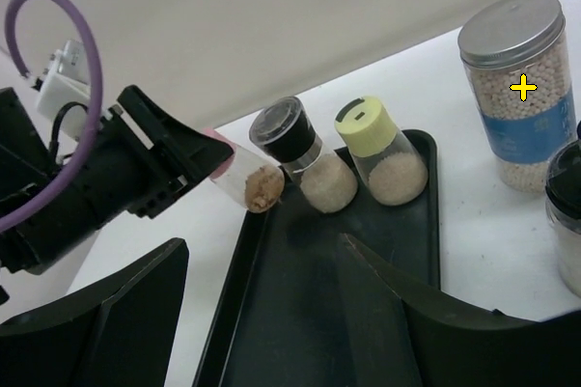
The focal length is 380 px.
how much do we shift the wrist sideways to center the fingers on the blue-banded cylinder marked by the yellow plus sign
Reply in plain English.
Roughly 167 mm to the right for the blue-banded cylinder marked by the yellow plus sign.

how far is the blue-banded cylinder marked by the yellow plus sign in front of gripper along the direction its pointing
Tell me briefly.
Something like 127 mm.

